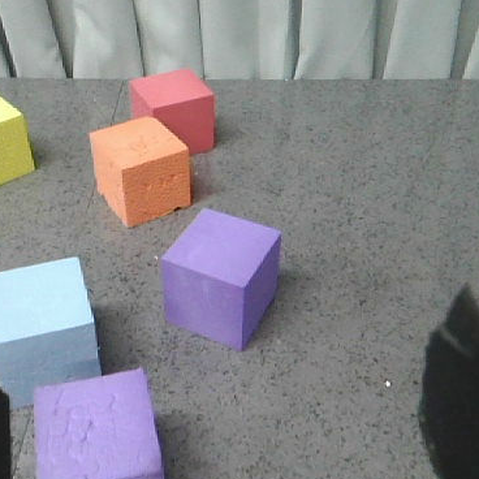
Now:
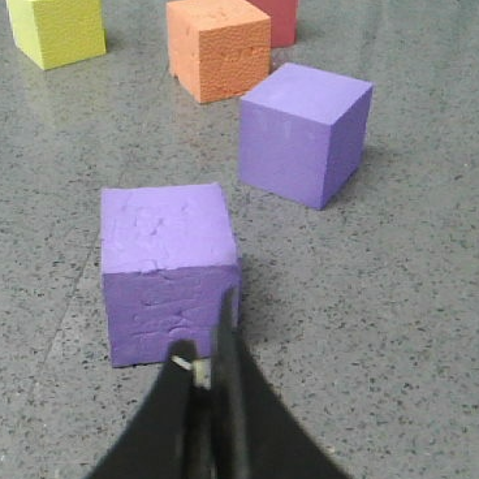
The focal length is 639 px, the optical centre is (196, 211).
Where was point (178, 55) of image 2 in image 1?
[104, 180]
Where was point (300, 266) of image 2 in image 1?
[223, 419]
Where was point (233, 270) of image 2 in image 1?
[158, 475]
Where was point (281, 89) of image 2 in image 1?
[199, 243]
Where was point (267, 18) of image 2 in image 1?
[185, 148]
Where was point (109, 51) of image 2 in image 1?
[38, 167]
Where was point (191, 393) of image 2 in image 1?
on the gripper
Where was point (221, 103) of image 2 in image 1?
[148, 226]
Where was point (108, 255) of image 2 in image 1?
[43, 474]
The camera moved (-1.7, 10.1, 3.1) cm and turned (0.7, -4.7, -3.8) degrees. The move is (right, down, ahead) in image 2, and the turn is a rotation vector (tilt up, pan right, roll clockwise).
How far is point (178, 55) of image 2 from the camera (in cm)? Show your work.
Same point in image 1: (104, 180)
Lens distortion: small
Without the rotation = (104, 180) rotated by (-0.7, 4.7, 3.8) degrees = (159, 184)
Parallax in y = 184 − 55 = 129 px
Pixels from centre = 184 − 211 = -27 px
Depth = (focal length × move down − pixels from centre × move ahead) ÷ parallax = (639 × 10.1 − (-27) × 3.1) ÷ 129 = (6453.9 − (-83.7)) ÷ 129 = 6537.6 ÷ 129 = 50.7 cm
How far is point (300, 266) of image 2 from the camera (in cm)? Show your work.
Same point in image 1: (223, 419)
Lens distortion: small
Without the rotation = (223, 419) rotated by (-0.7, 4.7, 3.8) degrees = (262, 432)
Parallax in y = 432 − 266 = 166 px
Pixels from centre = 432 − 211 = 221 px
Depth = (focal length × move down − pixels from centre × move ahead) ÷ parallax = (639 × 10.1 − 221 × 3.1) ÷ 166 = (6453.9 − 685.1) ÷ 166 = 5768.8 ÷ 166 = 34.8 cm
